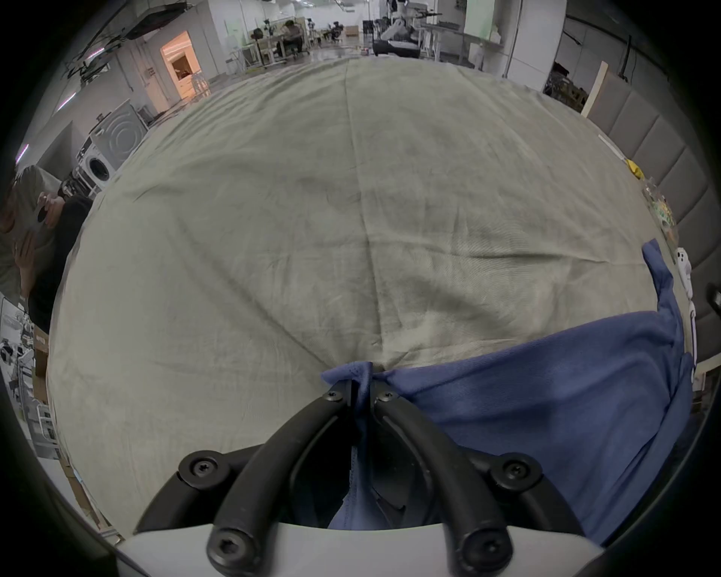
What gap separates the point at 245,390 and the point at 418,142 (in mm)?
229

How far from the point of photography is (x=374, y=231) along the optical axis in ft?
0.41

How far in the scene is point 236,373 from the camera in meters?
0.10

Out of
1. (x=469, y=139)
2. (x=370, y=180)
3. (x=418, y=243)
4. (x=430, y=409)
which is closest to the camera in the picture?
(x=430, y=409)

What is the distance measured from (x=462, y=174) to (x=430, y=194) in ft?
0.14

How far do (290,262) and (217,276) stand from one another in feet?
0.17

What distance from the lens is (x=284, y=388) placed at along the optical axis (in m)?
0.09

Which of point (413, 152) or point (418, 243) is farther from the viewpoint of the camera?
point (413, 152)

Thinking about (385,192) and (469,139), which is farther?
(469,139)

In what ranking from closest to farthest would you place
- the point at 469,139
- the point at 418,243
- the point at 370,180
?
the point at 418,243 → the point at 370,180 → the point at 469,139

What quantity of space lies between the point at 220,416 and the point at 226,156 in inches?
9.46

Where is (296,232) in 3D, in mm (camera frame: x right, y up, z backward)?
(-40, 36, -126)

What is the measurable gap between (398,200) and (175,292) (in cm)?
17.0

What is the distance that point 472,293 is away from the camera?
108 millimetres

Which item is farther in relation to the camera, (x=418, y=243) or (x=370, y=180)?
(x=370, y=180)

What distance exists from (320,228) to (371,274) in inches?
1.71

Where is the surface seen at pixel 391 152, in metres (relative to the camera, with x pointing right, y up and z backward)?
(0.025, 0.114, -0.154)

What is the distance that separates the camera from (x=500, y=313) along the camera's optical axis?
0.337 ft

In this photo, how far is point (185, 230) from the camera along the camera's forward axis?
0.447ft

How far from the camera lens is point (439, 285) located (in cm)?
11.0

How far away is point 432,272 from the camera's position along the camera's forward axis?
0.370 feet

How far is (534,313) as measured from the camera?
3.99 inches

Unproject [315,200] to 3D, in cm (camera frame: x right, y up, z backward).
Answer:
(-3.1, 6.1, -13.5)
